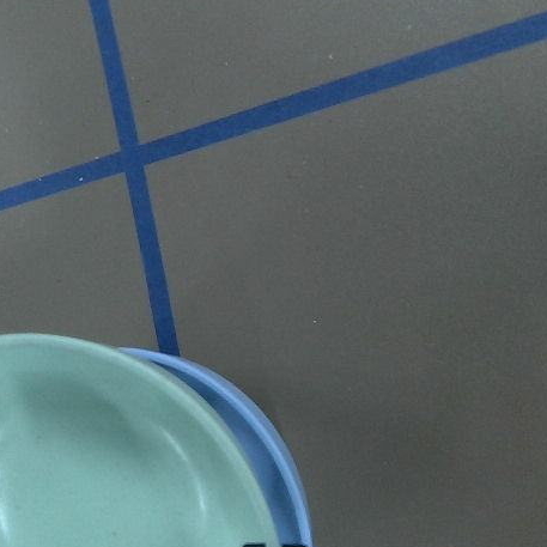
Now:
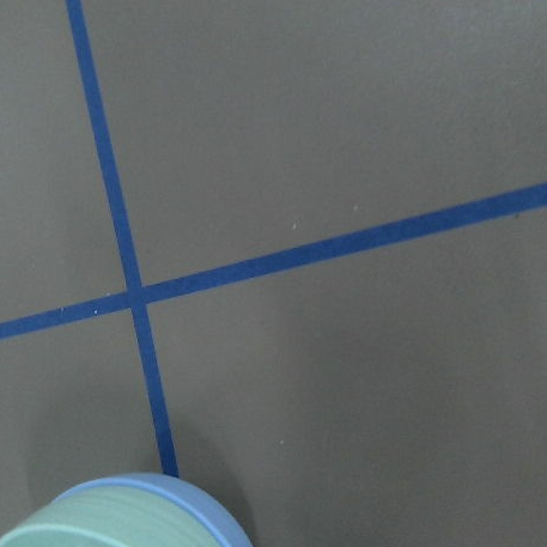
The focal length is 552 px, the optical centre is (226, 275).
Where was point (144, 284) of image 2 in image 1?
[141, 141]
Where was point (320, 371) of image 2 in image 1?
[360, 230]
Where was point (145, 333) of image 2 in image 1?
[142, 200]
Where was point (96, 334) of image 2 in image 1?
[81, 206]
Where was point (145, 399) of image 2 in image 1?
[141, 280]
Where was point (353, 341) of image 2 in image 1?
[403, 190]
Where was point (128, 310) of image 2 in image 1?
[121, 175]
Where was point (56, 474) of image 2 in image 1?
hidden
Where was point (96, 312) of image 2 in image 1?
[82, 180]
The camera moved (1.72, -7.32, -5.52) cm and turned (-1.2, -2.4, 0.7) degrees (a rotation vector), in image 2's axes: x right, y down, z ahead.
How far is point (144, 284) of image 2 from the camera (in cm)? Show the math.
Match in image 1: (141, 141)
Lens distortion: small
Corrected for the turn = (141, 141) rotated by (1.2, 2.4, -0.7) degrees = (162, 130)
Shift in y = 130 - 284 = -154 px
Pixels from centre = 130 - 275 = -145 px
Depth = (focal length * move down - pixels from centre * move ahead) / shift = (552 * (-7.32) - (-145) * (-5.52)) / (-154) = (-4040.64 - 800.4) / (-154) = -4841.04 / (-154) = 31.4 cm
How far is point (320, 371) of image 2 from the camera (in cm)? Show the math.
Match in image 1: (360, 230)
Lens distortion: small
Corrected for the turn = (360, 230) rotated by (1.2, 2.4, -0.7) degrees = (384, 216)
Shift in y = 216 - 371 = -155 px
Pixels from centre = 216 - 275 = -59 px
Depth = (focal length * move down - pixels from centre * move ahead) / shift = (552 * (-7.32) - (-59) * (-5.52)) / (-155) = (-4040.64 - 325.68) / (-155) = -4366.32 / (-155) = 28.2 cm
